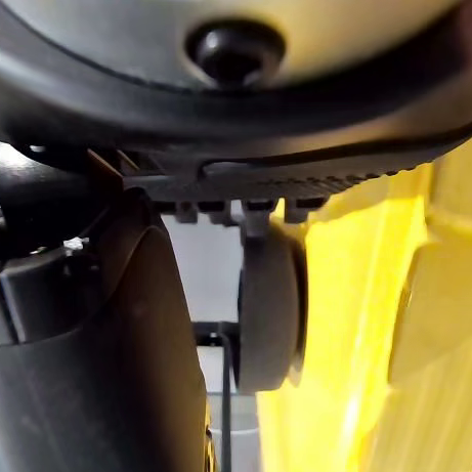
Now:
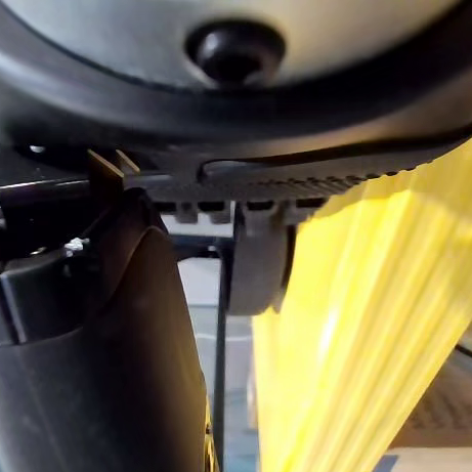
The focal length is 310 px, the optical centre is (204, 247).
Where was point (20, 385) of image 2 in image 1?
on the gripper
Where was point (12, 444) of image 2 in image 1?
on the gripper
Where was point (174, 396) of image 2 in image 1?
on the gripper
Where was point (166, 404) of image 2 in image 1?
on the gripper
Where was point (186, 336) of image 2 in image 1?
on the gripper
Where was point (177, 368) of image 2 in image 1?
on the gripper
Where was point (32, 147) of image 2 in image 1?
on the gripper
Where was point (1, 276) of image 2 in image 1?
on the gripper
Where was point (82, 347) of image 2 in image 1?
on the gripper
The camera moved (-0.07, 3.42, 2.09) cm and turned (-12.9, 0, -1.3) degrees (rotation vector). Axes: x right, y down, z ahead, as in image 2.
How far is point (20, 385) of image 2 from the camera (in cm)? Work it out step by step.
In image 1: it moves with the camera, so can't triangulate
Depth ≈ 4.8 cm
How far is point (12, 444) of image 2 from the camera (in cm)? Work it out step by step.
In image 1: it moves with the camera, so can't triangulate
Depth ≈ 5.2 cm
